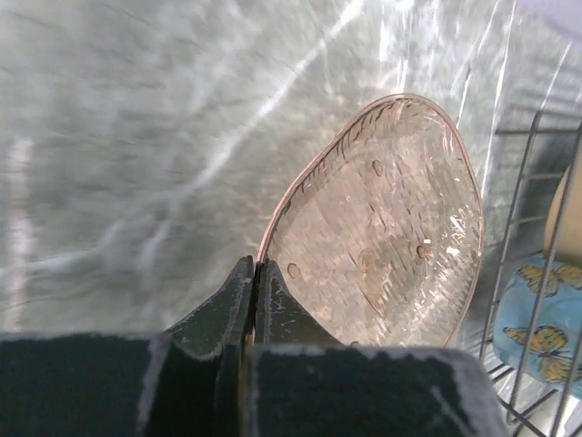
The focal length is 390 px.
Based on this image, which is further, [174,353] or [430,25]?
[430,25]

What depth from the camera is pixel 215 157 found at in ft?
0.494

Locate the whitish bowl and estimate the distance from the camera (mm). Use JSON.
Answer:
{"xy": [384, 228], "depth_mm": 204}

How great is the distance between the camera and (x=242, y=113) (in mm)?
152

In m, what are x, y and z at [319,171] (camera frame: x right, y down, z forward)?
(0.013, -0.021, 0.177)

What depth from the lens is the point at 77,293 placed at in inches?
5.18

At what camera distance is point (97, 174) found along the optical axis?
126mm

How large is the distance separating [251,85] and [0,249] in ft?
0.335

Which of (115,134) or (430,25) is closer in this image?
(115,134)

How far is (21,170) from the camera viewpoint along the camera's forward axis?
4.47 inches

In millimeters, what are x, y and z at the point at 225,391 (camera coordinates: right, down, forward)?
(-9, 23, 52)

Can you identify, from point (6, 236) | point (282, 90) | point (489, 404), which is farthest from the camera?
point (282, 90)

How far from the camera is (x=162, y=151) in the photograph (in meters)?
0.138

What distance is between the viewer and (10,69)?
0.106m

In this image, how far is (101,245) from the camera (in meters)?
0.133

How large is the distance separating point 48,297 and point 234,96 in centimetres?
9.6

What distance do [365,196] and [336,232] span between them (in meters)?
0.024

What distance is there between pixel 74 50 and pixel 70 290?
0.253ft
